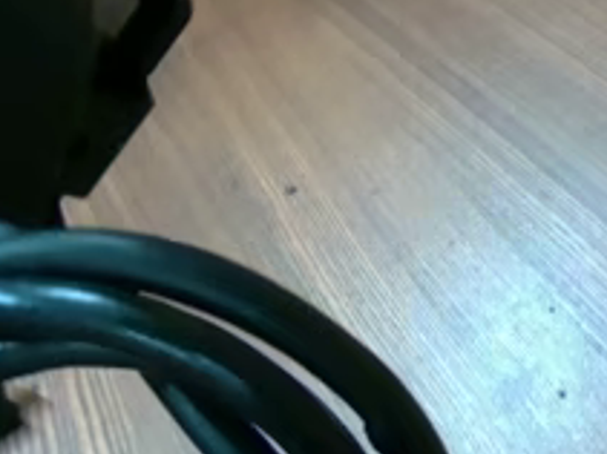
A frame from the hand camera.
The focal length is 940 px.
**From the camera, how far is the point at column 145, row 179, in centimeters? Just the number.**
63.2

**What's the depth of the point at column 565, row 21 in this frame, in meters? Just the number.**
0.572

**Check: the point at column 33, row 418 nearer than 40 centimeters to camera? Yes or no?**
No

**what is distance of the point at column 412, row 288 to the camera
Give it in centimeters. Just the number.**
48.2

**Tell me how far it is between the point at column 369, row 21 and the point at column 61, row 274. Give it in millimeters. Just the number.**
579

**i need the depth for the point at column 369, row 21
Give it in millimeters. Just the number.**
650

